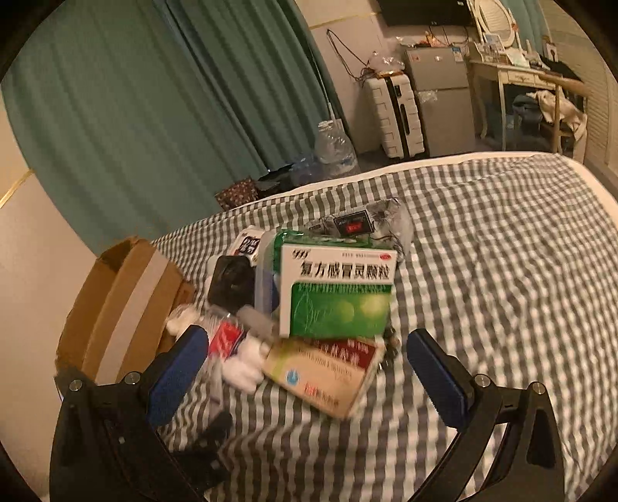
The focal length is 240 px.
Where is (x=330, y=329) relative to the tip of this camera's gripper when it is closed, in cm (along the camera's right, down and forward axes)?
(1.5, 1.9, 5.2)

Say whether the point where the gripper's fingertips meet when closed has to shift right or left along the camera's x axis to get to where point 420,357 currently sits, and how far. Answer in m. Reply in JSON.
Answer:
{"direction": "right", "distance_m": 0.048}

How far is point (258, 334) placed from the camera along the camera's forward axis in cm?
23.5

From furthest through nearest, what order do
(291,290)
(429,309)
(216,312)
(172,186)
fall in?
(172,186), (216,312), (429,309), (291,290)

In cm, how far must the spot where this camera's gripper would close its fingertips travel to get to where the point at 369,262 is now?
7.2

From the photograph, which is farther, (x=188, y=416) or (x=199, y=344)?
(x=188, y=416)

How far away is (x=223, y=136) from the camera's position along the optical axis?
1.609 meters

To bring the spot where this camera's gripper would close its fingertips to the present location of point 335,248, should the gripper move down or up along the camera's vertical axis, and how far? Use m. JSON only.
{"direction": "up", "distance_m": 0.045}

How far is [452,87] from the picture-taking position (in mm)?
957

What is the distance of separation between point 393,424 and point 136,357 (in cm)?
30.5

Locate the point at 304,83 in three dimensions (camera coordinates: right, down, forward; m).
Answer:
(-0.037, -1.334, 1.452)

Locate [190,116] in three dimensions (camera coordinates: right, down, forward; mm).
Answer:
(-816, -977, 1271)

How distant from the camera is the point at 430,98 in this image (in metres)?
1.045

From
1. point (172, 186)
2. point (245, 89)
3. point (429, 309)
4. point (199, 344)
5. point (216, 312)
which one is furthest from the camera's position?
point (245, 89)

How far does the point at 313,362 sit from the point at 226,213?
363 millimetres

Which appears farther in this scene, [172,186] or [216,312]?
[172,186]

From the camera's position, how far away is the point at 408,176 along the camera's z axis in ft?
1.053

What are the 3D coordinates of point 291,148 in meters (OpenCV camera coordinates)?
(-0.150, -0.947, 1.881)

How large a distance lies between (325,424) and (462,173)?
1.219ft

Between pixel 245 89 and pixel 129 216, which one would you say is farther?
pixel 245 89

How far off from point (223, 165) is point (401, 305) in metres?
1.756

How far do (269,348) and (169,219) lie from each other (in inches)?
42.59

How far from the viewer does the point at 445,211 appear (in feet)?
0.900

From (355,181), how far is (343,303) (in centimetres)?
23.9

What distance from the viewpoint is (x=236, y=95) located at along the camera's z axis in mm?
1523

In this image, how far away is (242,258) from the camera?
294 mm

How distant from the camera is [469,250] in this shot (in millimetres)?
237
